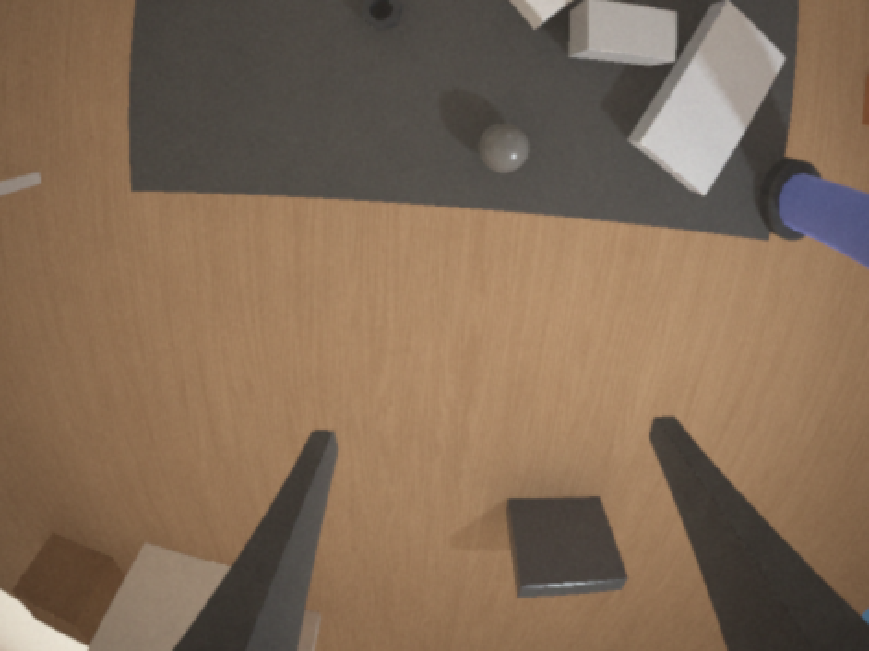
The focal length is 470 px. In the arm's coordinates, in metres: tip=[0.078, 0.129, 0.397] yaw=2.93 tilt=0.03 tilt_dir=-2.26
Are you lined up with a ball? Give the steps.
Ball: pixel (504, 148)
Spot straight below the gripper: (462, 205)
Offset right in the picture ≈ 0.033 m
Offset up in the picture ≈ 0.056 m
Picture right, in the arm's axes = (cos(yaw), sin(yaw)) = (cos(2.93), sin(2.93)) = (-0.978, 0.210)
Picture up, in the arm's axes = (-sin(yaw), cos(yaw)) = (-0.210, -0.978)
Move = offset right × picture right + offset up × picture up = 0.033 × (-0.978, 0.210) + 0.056 × (-0.210, -0.978) = (-0.044, -0.048) m
Target = tip + move = (0.078, 0.129) + (-0.044, -0.048) = (0.034, 0.081) m
Distance to move = √((-0.044)² + (-0.048)²) = 0.065 m
Lined up (within 0.02 m)? 0.065 ≥ 0.02, so no
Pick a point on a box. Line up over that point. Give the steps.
Box: pixel (709, 98)
Spot straight below the gripper: (462, 205)
Offset right in the picture ≈ 0.227 m
Offset up in the picture ≈ 0.107 m
Picture right, in the arm's axes = (cos(yaw), sin(yaw)) = (cos(2.93), sin(2.93)) = (-0.978, 0.210)
Picture up, in the arm's axes = (-sin(yaw), cos(yaw)) = (-0.210, -0.978)
Move = offset right × picture right + offset up × picture up = 0.227 × (-0.978, 0.210) + 0.107 × (-0.210, -0.978) = (-0.244, -0.057) m
Target = tip + move = (0.078, 0.129) + (-0.244, -0.057) = (-0.166, 0.072) m
Distance to move = √((-0.244)² + (-0.057)²) = 0.251 m
Lined up before moving (within 0.02 m)? 0.251 ≥ 0.02, so no
